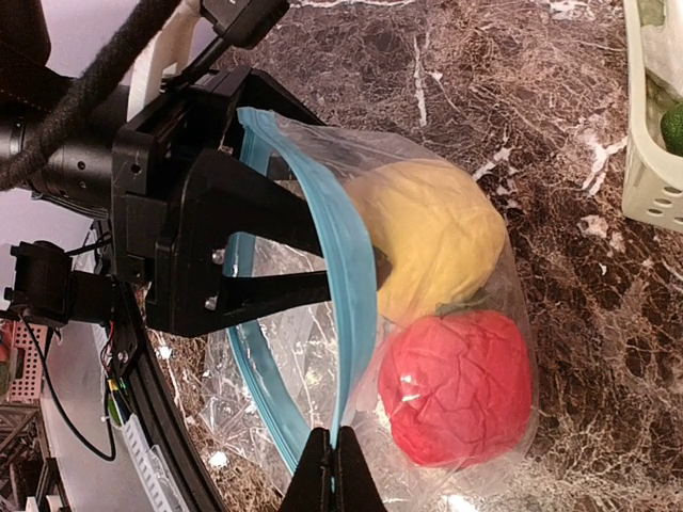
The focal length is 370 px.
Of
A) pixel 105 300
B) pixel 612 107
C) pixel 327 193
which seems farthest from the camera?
pixel 105 300

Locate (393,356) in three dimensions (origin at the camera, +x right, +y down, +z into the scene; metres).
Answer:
(0.023, 0.037, 0.129)

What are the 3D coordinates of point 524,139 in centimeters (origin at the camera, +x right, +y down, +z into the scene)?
(11.1, -6.8, 18.3)

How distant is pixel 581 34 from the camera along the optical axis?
16.8cm

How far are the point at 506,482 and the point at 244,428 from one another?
18.6cm

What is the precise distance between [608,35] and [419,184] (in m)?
0.18

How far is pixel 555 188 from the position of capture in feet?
0.56

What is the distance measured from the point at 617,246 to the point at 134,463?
48.1 centimetres

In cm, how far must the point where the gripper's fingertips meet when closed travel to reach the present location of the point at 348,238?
5.8

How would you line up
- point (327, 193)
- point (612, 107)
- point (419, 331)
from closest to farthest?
1. point (327, 193)
2. point (419, 331)
3. point (612, 107)

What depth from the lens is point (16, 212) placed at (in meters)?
0.43

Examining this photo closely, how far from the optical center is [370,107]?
25.1 cm

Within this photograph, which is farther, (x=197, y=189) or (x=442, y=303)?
(x=442, y=303)

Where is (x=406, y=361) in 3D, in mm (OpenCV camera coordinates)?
(27, 37, 125)

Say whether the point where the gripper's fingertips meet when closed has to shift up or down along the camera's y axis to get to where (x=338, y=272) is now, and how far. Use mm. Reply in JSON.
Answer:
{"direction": "up", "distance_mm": 48}

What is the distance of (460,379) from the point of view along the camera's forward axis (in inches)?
4.70

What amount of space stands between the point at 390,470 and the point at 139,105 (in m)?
0.21

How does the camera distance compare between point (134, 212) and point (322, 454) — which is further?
point (134, 212)

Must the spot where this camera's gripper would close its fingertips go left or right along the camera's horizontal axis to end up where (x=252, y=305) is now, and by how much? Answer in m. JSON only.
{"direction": "left", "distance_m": 0.029}

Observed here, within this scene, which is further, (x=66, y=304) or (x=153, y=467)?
(x=66, y=304)

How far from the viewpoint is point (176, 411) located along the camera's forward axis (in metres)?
0.31

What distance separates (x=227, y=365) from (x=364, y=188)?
20.4 centimetres

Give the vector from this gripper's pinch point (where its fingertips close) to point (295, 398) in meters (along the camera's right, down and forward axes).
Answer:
(-0.025, 0.042, 0.136)

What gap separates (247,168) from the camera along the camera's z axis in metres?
0.10

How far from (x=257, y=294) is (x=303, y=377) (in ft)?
0.40

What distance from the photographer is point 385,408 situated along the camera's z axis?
128mm

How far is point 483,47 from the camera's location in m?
0.21
